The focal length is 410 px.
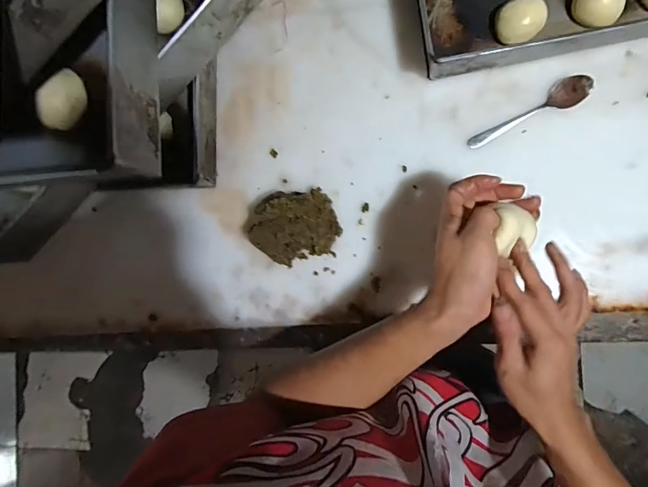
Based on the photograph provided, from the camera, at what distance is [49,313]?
1.839ft

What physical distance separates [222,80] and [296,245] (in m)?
0.23

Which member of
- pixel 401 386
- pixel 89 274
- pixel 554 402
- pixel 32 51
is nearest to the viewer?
pixel 32 51

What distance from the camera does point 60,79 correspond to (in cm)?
33.7

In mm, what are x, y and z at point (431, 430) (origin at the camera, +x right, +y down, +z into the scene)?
(86, 147, 331)

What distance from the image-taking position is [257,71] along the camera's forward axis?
479mm

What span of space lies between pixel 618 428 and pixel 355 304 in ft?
4.12

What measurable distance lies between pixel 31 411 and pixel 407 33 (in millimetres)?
1859

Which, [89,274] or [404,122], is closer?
[404,122]

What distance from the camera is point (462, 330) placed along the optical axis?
33.8 cm

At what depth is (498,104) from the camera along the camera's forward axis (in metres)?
0.44

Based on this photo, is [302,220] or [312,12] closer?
[302,220]

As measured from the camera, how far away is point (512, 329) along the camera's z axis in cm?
33.9

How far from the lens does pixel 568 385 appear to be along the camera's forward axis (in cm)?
33.7

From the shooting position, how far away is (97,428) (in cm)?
153.3

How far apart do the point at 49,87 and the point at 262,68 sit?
227 millimetres

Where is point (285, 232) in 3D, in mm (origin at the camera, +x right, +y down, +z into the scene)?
(-41, -13, 433)

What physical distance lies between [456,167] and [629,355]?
46.39 inches

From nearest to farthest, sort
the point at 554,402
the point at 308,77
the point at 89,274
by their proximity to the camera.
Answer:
1. the point at 554,402
2. the point at 308,77
3. the point at 89,274

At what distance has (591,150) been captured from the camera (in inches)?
16.69

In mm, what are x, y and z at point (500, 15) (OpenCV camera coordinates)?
(188, -244, 416)

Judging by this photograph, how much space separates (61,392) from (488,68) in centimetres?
179.6

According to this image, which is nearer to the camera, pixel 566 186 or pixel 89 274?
pixel 566 186
